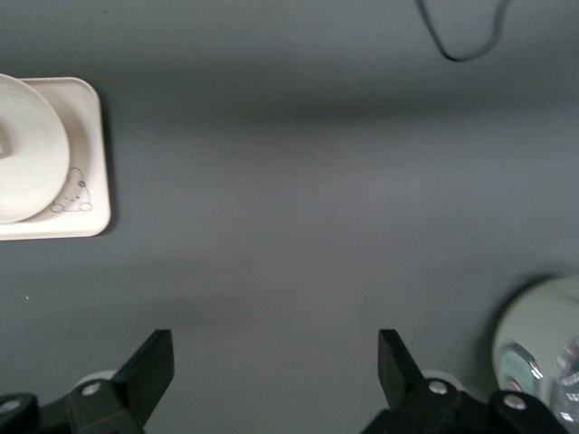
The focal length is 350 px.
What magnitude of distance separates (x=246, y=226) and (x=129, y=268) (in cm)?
18.7

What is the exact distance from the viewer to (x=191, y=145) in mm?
506

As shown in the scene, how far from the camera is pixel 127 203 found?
20.14 inches

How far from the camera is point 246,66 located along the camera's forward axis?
0.497 m

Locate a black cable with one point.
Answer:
(455,59)

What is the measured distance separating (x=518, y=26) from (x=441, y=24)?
11.5cm

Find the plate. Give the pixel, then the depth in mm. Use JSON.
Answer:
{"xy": [33, 148], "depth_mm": 492}

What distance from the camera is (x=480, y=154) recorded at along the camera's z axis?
527 millimetres

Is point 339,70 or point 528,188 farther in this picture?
point 528,188

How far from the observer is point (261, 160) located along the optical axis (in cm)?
51.3

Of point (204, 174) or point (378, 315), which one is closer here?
point (204, 174)

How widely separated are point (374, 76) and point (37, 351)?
0.655m

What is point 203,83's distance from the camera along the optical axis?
1.630 ft

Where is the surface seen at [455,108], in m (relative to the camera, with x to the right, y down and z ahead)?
(0.243, -0.164, 0.517)

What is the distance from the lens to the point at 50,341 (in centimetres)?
53.0

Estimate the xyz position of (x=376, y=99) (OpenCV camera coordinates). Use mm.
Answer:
(124, -175, 510)

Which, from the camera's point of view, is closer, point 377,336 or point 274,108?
point 274,108

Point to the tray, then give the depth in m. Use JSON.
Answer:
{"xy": [90, 154], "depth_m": 0.497}

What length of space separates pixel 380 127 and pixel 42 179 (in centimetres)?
49.4

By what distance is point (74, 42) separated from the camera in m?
0.482
